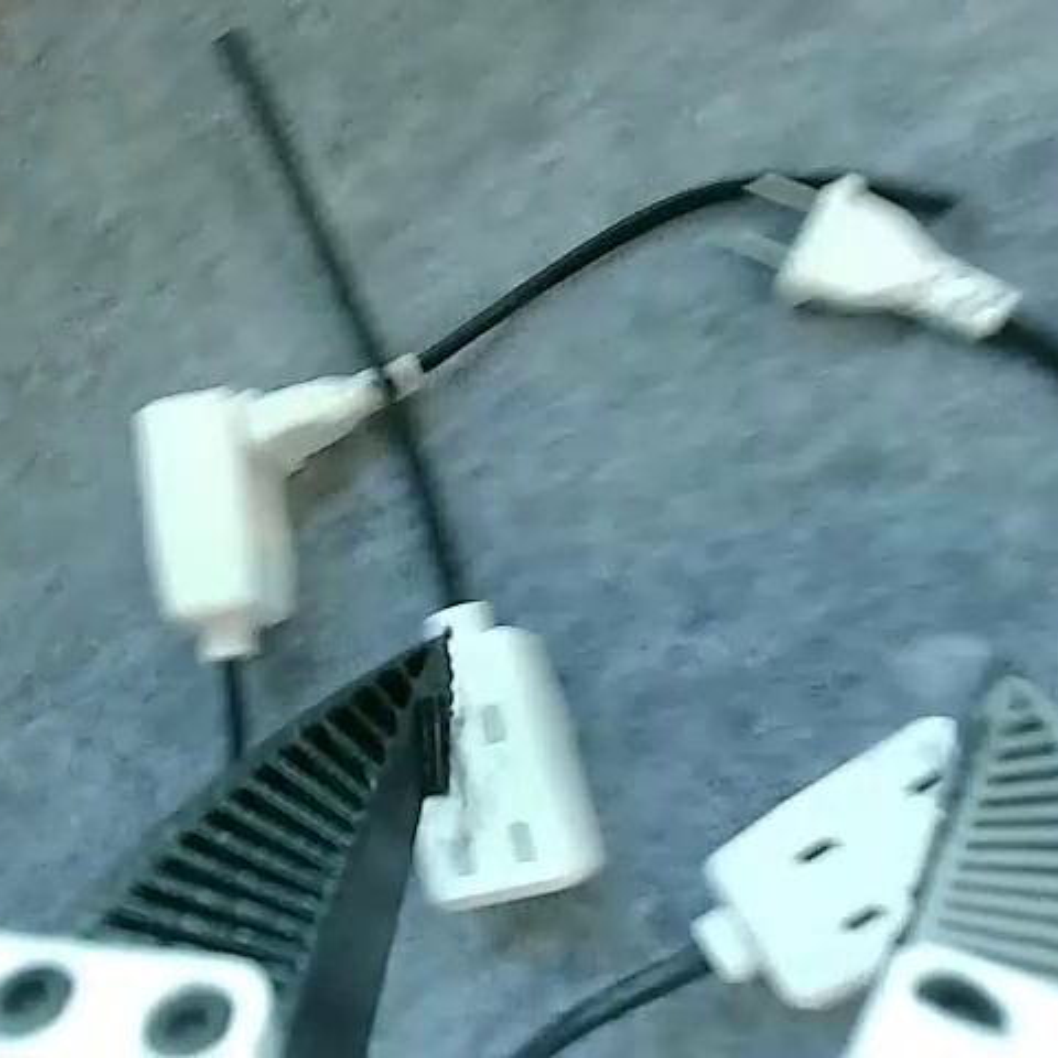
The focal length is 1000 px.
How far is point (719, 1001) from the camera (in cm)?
19.0
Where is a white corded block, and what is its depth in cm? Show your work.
Position in the image: (505, 763)
Edge pixels: (467, 604), (516, 899)
Apparent size = √((516 − 467)² + (899 − 604)²) = 299 px
True size ≈ 6.3 cm
Depth = focal length × true size ÷ apparent size = 1000 × 6.3 ÷ 299 = 21.1 cm
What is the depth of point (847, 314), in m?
0.222
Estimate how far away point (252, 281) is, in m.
0.285
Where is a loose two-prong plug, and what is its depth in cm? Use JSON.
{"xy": [869, 252], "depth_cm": 21.6}
